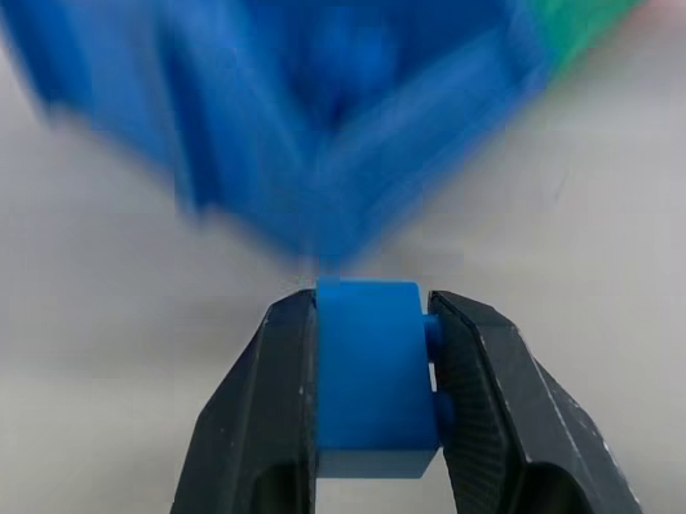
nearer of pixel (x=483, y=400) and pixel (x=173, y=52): Pixel (x=483, y=400)
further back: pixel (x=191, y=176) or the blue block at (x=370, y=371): Pixel (x=191, y=176)
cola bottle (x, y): Not in view
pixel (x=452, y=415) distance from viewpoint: 8 centimetres
